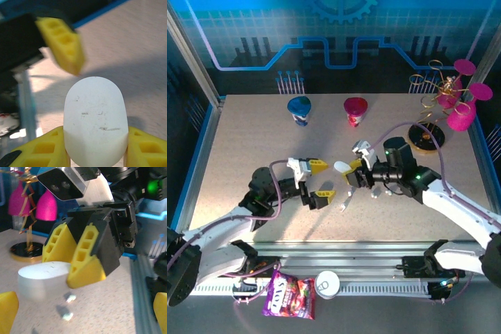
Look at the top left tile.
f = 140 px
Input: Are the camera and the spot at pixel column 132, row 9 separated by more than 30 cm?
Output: yes
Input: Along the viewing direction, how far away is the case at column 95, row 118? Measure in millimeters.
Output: 80 mm
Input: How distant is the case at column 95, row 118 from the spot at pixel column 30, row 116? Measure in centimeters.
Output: 37.5 cm
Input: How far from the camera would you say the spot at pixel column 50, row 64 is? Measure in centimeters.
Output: 52.9 cm
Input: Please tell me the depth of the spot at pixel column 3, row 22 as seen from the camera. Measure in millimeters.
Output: 141 mm
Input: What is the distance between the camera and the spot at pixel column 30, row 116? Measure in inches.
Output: 16.1 in
